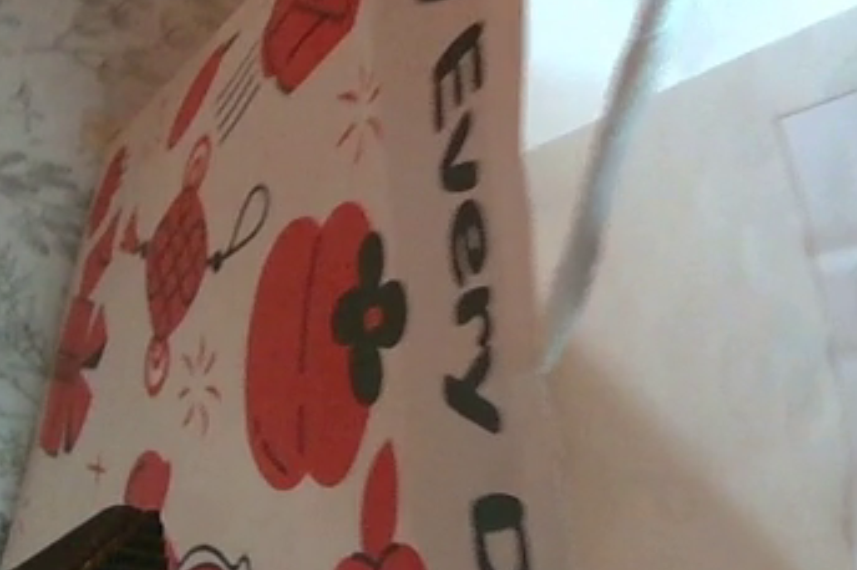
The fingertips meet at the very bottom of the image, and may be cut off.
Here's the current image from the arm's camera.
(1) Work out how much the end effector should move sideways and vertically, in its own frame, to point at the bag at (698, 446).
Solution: Right by 2.2 inches, down by 4.5 inches.
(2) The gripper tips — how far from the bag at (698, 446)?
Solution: About 7.9 inches.
